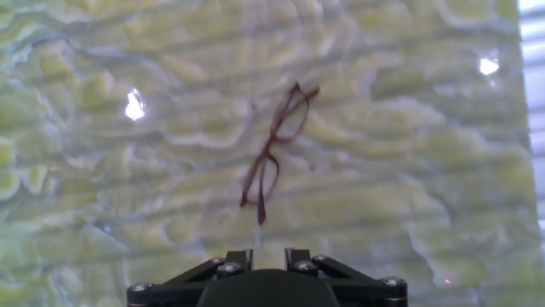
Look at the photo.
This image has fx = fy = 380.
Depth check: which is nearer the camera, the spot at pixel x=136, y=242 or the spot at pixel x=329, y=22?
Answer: The spot at pixel x=329, y=22
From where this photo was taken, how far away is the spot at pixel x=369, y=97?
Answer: 35.0 cm
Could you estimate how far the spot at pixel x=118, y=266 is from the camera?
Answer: 42.1 cm
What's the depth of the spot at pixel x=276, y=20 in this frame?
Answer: 35.3 cm
